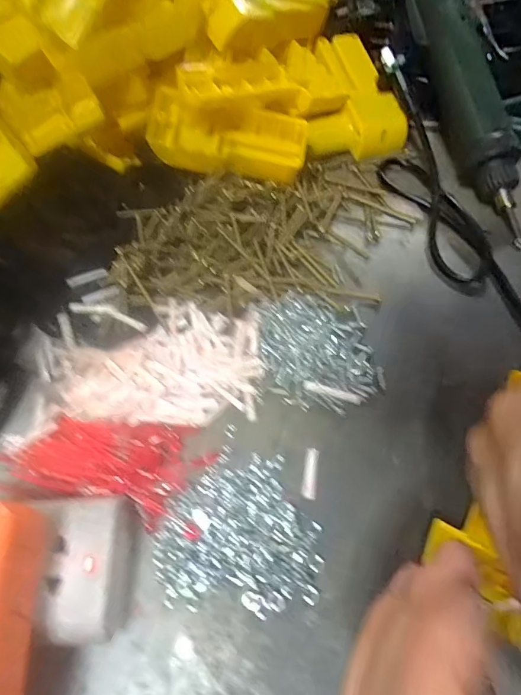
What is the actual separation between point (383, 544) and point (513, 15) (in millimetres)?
485

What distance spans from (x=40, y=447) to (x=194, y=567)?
113 millimetres

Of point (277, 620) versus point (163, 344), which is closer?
point (277, 620)

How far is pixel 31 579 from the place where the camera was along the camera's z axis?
0.180 meters

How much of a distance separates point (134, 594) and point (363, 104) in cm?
39.6

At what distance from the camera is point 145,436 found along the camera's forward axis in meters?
0.245

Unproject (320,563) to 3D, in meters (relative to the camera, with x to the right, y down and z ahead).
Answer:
(0.030, 0.110, 0.214)

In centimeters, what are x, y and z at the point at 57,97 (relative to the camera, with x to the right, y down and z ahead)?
(-14.4, -17.7, 29.8)

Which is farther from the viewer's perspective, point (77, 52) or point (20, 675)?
point (77, 52)

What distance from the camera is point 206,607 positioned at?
208mm

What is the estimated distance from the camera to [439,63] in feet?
1.146

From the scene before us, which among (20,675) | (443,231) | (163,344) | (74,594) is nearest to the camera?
(20,675)

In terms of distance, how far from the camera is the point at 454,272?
0.307m

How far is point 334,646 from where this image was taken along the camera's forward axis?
0.647ft

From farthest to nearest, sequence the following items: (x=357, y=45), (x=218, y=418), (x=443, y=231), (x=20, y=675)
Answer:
(x=357, y=45)
(x=443, y=231)
(x=218, y=418)
(x=20, y=675)

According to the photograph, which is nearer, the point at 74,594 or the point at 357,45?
the point at 74,594

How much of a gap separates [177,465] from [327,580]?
3.93 inches

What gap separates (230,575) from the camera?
211mm

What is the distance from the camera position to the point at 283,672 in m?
0.193

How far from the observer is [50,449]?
0.243 m

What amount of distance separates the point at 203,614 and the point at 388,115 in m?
0.386

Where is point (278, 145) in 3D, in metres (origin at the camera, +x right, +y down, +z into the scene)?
(0.014, -0.162, 0.337)

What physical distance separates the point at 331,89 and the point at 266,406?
293 millimetres
